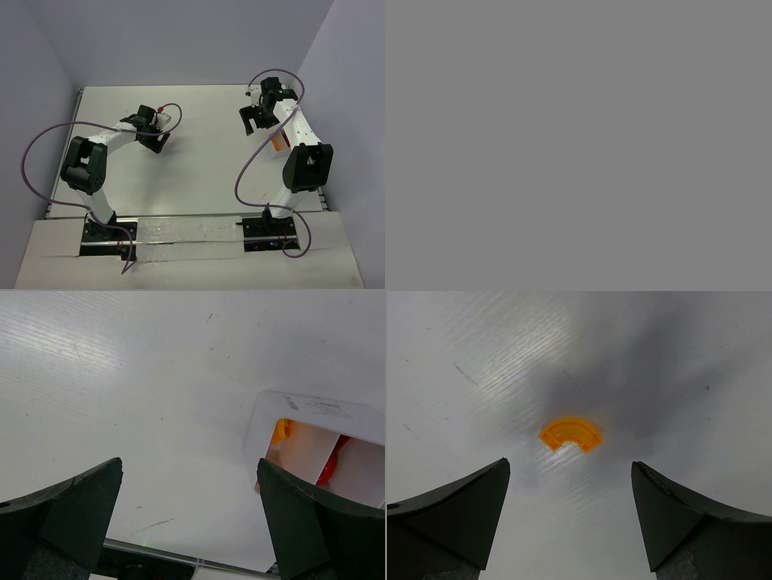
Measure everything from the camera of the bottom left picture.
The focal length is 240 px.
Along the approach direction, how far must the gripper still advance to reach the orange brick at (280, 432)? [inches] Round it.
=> I'd say 4 inches.
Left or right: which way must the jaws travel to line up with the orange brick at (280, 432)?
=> I'd say right.
